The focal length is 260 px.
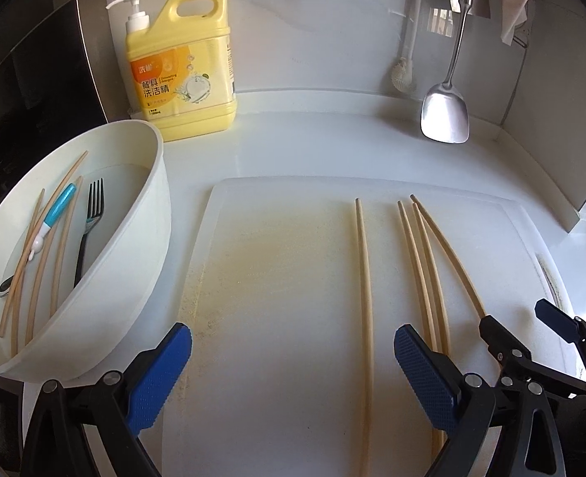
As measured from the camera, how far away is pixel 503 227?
0.686 feet

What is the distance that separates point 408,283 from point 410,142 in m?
0.25

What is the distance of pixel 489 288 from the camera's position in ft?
0.53

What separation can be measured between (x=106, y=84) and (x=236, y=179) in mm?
293

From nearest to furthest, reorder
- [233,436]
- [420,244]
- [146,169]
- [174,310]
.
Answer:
1. [233,436]
2. [174,310]
3. [420,244]
4. [146,169]

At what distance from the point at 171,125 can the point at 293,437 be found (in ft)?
1.22

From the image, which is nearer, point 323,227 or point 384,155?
point 323,227

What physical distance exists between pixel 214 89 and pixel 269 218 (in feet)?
0.69

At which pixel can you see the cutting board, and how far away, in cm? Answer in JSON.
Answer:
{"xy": [277, 267], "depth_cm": 17.6}

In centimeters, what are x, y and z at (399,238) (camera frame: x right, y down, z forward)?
(8.6, -0.1, 19.3)

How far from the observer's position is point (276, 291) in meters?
0.16

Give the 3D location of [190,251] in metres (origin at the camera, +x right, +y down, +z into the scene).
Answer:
(-0.084, 0.010, 0.196)

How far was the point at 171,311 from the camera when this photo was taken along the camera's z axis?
161 mm

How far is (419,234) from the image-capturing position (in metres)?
0.19

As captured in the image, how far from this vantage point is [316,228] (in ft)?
0.65

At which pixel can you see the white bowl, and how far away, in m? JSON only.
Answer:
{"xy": [127, 267], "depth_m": 0.123}

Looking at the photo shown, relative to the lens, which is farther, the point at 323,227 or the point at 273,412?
the point at 323,227

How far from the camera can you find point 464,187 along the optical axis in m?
0.26

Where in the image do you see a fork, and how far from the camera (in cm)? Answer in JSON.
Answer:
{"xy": [88, 230], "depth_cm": 18.5}

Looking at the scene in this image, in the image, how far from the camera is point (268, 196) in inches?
8.84
